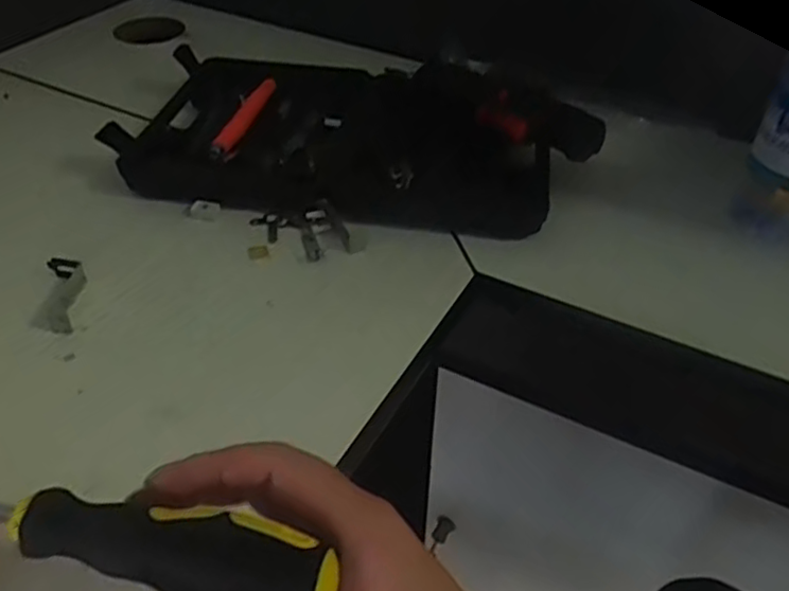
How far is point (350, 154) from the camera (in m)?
0.568
